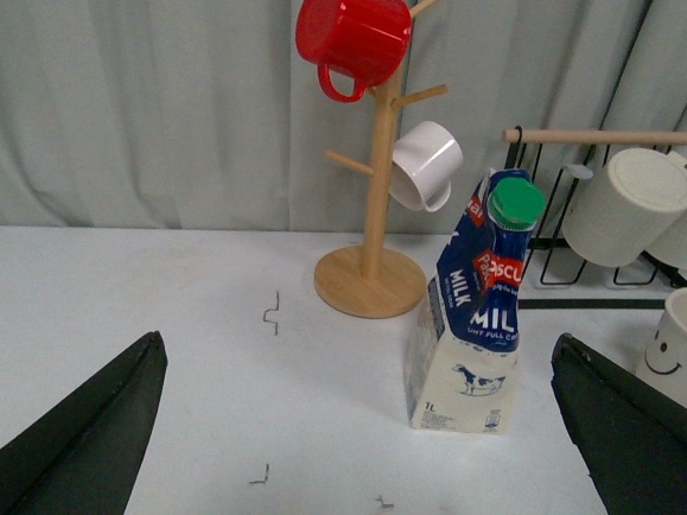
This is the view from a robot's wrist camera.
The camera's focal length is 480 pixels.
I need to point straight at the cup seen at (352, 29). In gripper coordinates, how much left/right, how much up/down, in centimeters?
right by 2.5; up by 2.8
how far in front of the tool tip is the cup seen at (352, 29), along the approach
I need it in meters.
0.302
